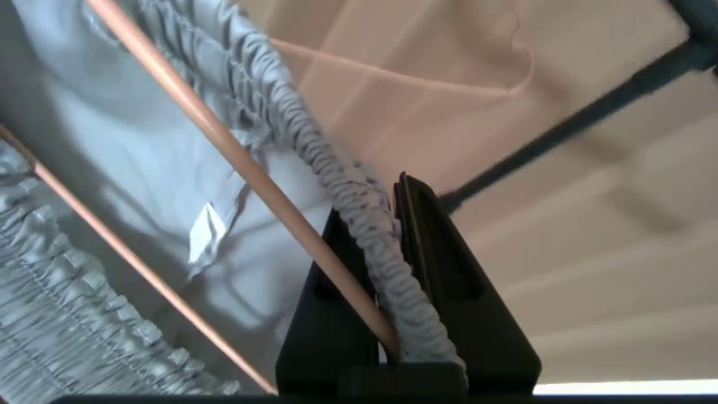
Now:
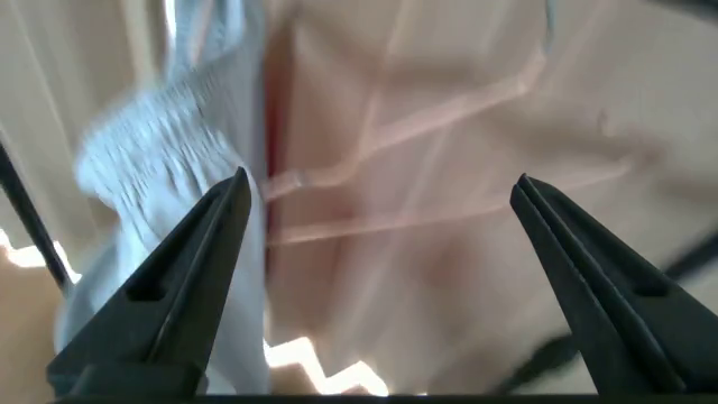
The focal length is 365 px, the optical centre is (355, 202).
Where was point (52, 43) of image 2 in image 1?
out of view
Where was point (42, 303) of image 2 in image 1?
out of view
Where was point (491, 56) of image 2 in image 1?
out of view
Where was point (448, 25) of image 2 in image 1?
out of view
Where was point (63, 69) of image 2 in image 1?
out of view
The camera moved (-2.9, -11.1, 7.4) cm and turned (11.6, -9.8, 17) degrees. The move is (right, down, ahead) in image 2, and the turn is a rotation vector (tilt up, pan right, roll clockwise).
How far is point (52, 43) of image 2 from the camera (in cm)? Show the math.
Same point in image 1: out of view, so can't triangulate
Estimated depth ≈ 54.9 cm
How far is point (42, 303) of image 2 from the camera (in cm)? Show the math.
Same point in image 1: out of view, so can't triangulate
Estimated depth ≈ 99.2 cm
